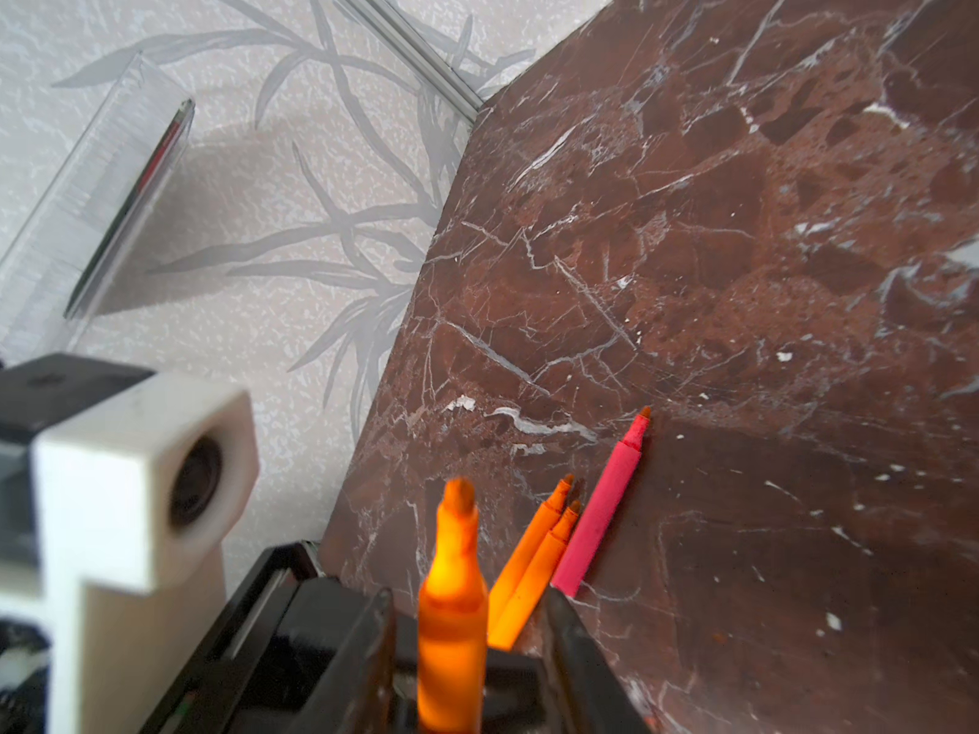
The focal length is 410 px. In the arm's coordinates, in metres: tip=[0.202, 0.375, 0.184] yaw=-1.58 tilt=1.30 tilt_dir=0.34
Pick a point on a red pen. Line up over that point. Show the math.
Red pen: pixel (626, 454)
Where the gripper would land: (762, 655)
Error right in the image ≈ -0.030 m
Error up in the image ≈ 0.098 m
Image right, in the arm's axes = (cos(yaw), sin(yaw)) = (cos(-1.58), sin(-1.58)) = (-0.009, -1.000)
Image up, in the arm's axes = (-sin(yaw), cos(yaw)) = (1.000, -0.009)
Move = error right * image right + error up * image up = -0.030 * (-0.009, -1.000) + 0.098 * (1.000, -0.009) = (0.098, 0.029) m
Goal = tip + move = (0.202, 0.375) + (0.098, 0.029) = (0.300, 0.404) m
Length of the move = sqrt(0.098^2 + 0.029^2) = 0.102 m
Lined up before the move (within 0.02 m)? 0.102 >= 0.02, so no
